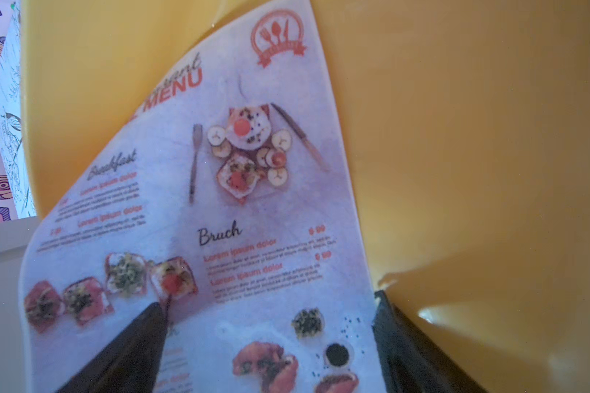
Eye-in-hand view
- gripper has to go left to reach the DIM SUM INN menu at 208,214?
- Yes.
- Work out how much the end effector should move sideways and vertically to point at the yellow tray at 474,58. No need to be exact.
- Right: 2 inches and up: 3 inches.
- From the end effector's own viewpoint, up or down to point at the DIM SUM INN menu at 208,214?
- Up.
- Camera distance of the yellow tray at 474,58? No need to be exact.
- About 3 inches.
